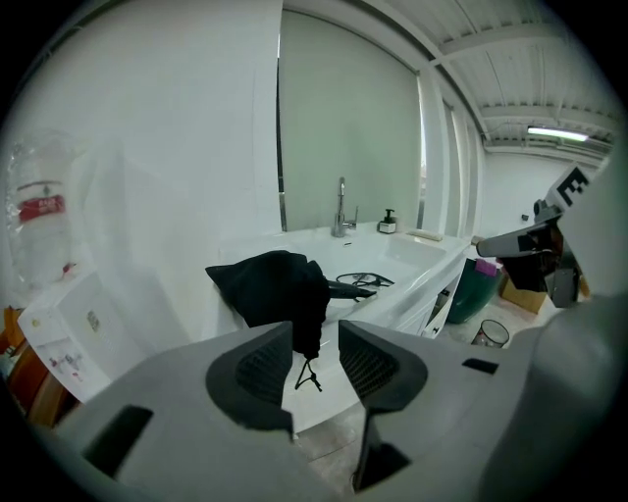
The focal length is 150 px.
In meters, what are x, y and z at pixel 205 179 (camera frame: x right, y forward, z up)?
(-0.399, 0.445, 0.259)

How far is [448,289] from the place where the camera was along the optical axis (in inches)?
23.78

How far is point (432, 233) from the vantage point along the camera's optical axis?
2.329ft

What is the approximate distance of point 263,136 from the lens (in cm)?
48.3

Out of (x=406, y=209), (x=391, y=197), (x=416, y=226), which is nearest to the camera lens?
(x=391, y=197)

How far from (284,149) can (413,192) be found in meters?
1.23

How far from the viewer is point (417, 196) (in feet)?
4.10

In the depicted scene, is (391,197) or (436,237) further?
(391,197)

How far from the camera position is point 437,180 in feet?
3.98

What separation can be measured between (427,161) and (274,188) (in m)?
1.69

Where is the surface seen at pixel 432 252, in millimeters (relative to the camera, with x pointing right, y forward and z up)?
(538, 570, -11)

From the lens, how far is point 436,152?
1.12 meters

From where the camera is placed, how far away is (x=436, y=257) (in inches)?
21.57

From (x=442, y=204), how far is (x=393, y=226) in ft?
3.42

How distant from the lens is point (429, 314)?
0.44 metres

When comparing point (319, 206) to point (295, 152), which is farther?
point (319, 206)

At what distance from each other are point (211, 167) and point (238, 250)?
333 millimetres
